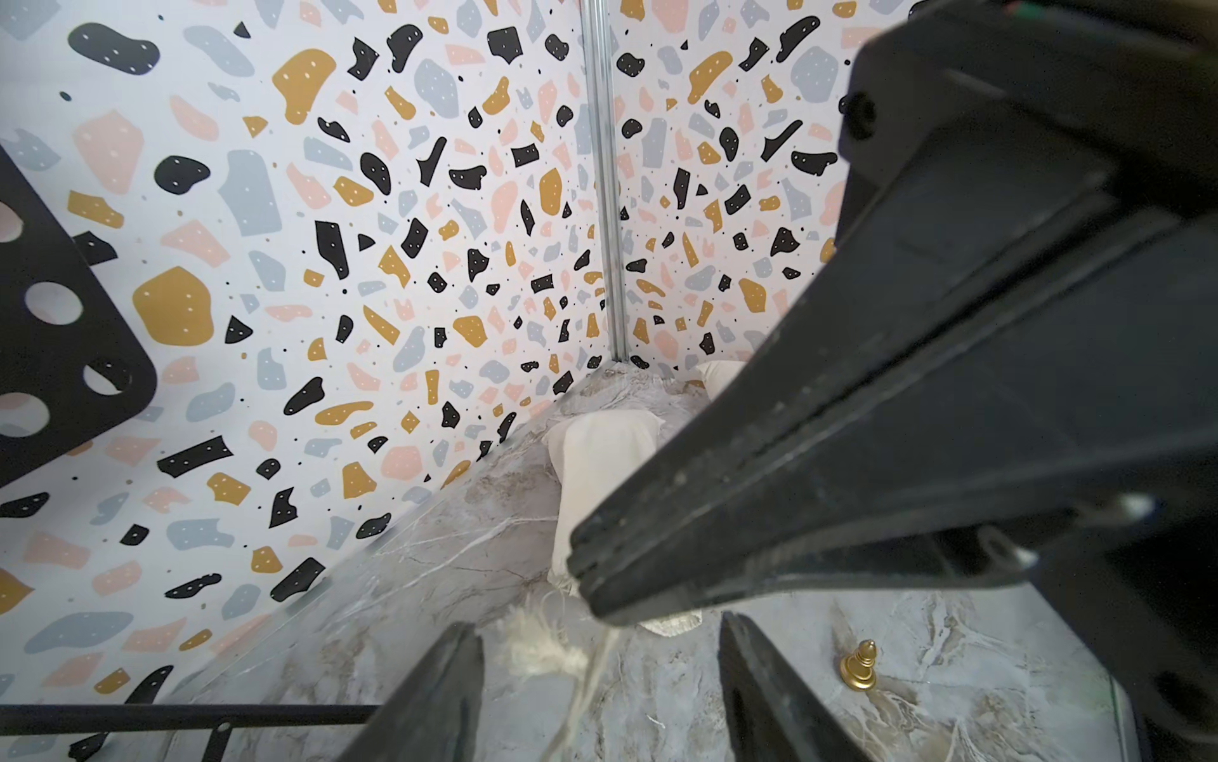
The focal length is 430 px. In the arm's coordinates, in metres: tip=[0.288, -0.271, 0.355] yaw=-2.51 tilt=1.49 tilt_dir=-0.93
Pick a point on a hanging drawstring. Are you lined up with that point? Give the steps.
Hanging drawstring: pixel (547, 650)
Spot straight below the gripper: below the image
Error right in the image ≈ -0.088 m
Error up in the image ≈ 0.193 m
Image right, in the arm's axes = (cos(yaw), sin(yaw)) = (cos(-2.51), sin(-2.51)) = (-0.807, -0.590)
Image up, in the arm's axes = (-sin(yaw), cos(yaw)) = (0.590, -0.807)
Move = error right · image right + error up · image up = -0.088 · (-0.807, -0.590) + 0.193 · (0.590, -0.807) = (0.185, -0.104) m
New position = tip + move = (0.288, -0.271) + (0.185, -0.104) = (0.473, -0.375) m
Distance to move = √(0.185² + (-0.104)²) = 0.212 m
Lined up (within 0.02 m)? 0.212 ≥ 0.02, so no
